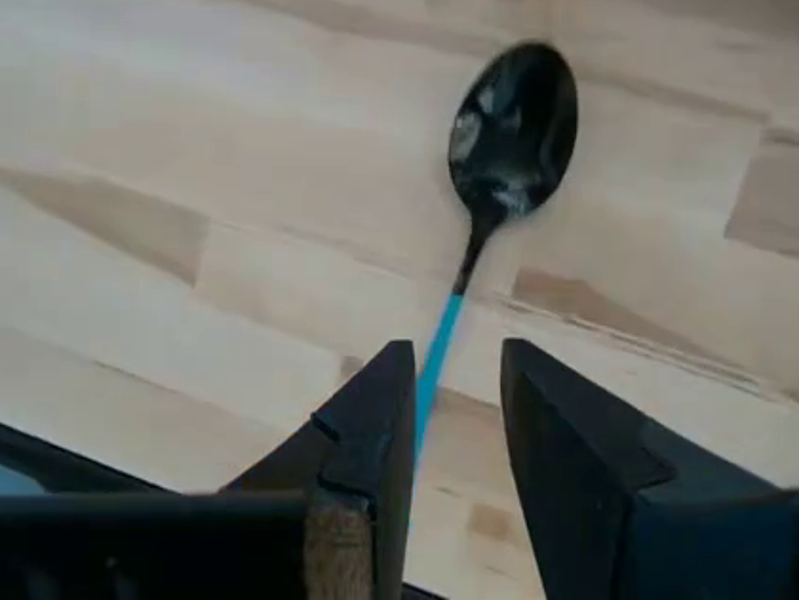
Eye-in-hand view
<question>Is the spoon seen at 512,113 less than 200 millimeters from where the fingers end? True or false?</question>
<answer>True.</answer>
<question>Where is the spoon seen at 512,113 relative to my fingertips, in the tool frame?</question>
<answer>25 millimeters right; 28 millimeters up; 117 millimeters forward.</answer>
